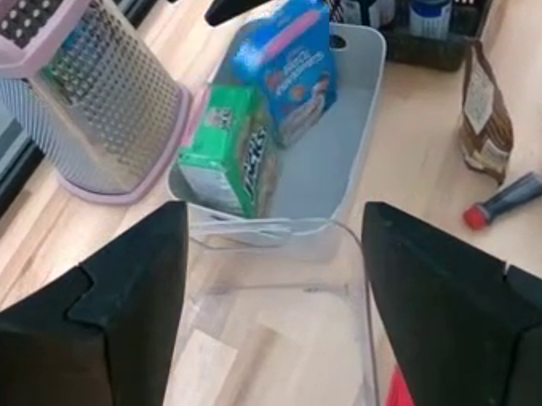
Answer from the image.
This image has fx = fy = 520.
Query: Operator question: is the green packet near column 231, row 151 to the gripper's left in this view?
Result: yes
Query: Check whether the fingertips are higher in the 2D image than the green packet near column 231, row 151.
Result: no
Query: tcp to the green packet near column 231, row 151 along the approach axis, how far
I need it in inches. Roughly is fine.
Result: 10 in
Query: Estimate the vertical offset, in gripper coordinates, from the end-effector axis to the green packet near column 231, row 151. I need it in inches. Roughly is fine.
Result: down by 3 in
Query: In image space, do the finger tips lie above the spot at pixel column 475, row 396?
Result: yes
